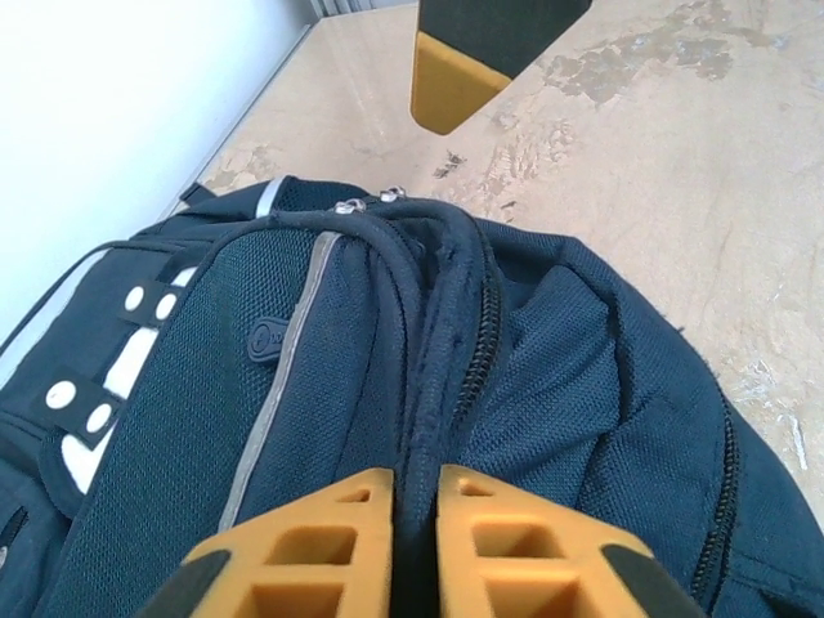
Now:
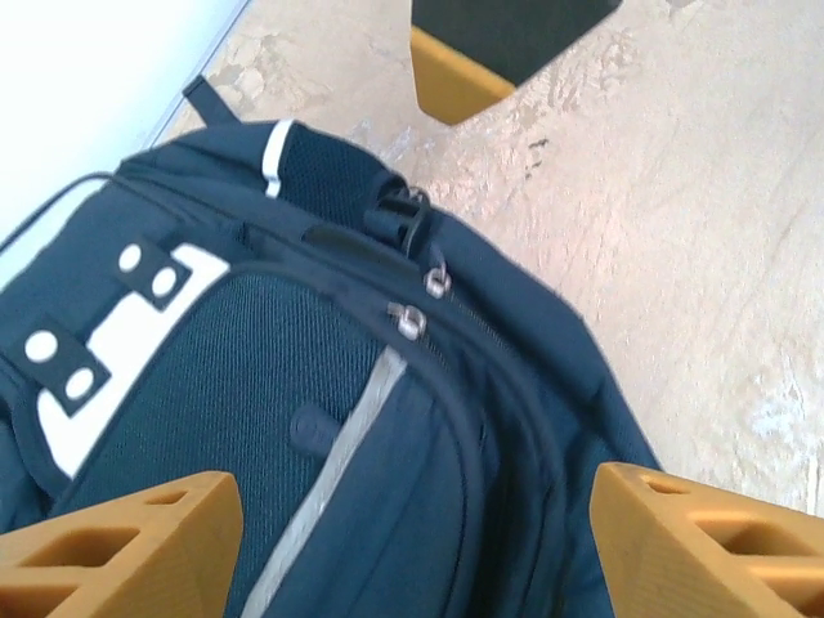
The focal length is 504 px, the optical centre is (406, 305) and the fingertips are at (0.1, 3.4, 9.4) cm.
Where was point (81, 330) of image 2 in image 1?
[97, 373]
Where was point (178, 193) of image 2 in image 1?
[174, 239]
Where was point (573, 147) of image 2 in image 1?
[538, 204]
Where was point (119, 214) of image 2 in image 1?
[121, 269]
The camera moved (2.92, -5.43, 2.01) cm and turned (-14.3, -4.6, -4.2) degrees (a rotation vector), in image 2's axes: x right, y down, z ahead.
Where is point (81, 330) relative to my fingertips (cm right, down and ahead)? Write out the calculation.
Same point in image 1: (97, 373)
Lens distortion: small
With the camera's turn undone = (97, 373) rotated by (14.3, 4.6, 4.2) degrees = (150, 226)
Shift in y = 226 - 330 = -104 px
Pixels from centre = 226 - 305 = -79 px
Depth = (focal length * move down - pixels from centre * move ahead) / shift = (504 * (-5.43) - (-79) * 2.01) / (-104) = (-2736.72 - (-158.79)) / (-104) = -2577.93 / (-104) = 24.8 cm
Right of the camera ~ -16.2 cm
Down from the camera ~ 1.2 cm
From the fingertips = (right, down, depth) - fingertips = (-16.2, 1.2, 24.8) - (0.1, 3.4, 9.4) = (-16.3, -2.2, 15.4) cm
Between the fingers? no
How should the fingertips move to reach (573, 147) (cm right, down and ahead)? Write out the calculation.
Same point in image 1: (538, 204)
Lens distortion: small
With the camera's turn undone = (538, 204) rotated by (14.3, 4.6, 4.2) degrees = (609, 72)
Shift in y = 72 - 147 = -75 px
Pixels from centre = 72 - 305 = -233 px
Depth = (focal length * move down - pixels from centre * move ahead) / shift = (504 * (-5.43) - (-233) * 2.01) / (-75) = (-2736.72 - (-468.33)) / (-75) = -2268.39 / (-75) = 30.2 cm
Right of the camera = (x - centre x) * depth / focal length = (573 - 406) * 30.2 / 504 = 10.0 cm
Down from the camera = (y - centre y) * depth / focal length = (147 - 305) * 30.2 / 504 = -9.5 cm
From the fingertips = (right, down, depth) - fingertips = (10.0, -9.5, 30.2) - (0.1, 3.4, 9.4) = (9.9, -12.9, 20.8) cm
Between the fingers? no
